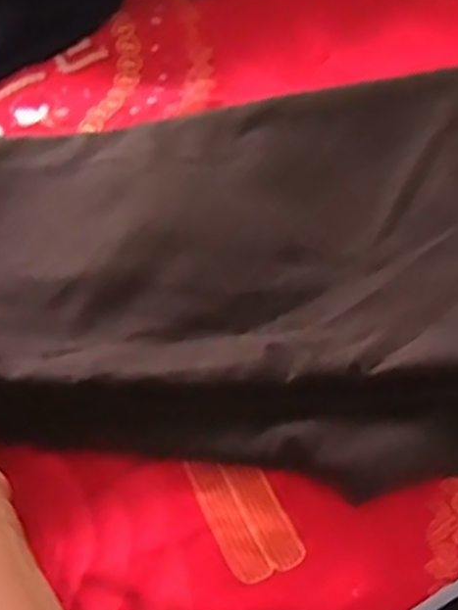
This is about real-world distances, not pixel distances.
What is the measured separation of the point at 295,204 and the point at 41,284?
0.598ft

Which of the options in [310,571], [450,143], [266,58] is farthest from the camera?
[266,58]

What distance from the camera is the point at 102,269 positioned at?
0.546 metres

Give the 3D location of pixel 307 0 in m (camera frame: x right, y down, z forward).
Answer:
(0.073, -0.277, 0.750)

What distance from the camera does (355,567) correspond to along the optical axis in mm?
452

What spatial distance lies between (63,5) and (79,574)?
53.4 centimetres

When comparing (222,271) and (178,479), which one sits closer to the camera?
(178,479)

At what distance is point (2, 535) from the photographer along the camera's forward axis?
15.17 inches

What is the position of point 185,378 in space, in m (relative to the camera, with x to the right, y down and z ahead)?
(-0.026, 0.046, 0.478)

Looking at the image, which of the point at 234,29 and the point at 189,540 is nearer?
the point at 189,540

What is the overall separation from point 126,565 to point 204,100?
40.3 centimetres

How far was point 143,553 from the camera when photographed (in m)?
0.458

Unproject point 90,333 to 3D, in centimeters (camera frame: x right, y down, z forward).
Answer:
(-8.9, 2.0, 51.8)

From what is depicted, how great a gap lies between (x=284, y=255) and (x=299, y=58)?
236 mm

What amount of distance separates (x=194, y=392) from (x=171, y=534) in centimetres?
8.7

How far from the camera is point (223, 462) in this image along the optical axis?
18.89 inches

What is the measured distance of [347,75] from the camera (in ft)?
2.177

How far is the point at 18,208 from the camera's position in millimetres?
589

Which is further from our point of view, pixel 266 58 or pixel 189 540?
pixel 266 58

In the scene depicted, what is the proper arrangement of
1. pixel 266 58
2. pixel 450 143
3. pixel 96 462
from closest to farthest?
pixel 96 462 < pixel 450 143 < pixel 266 58

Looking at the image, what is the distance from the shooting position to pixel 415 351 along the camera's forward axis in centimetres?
46.6

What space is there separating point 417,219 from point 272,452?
7.57 inches

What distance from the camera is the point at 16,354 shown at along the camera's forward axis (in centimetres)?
50.5
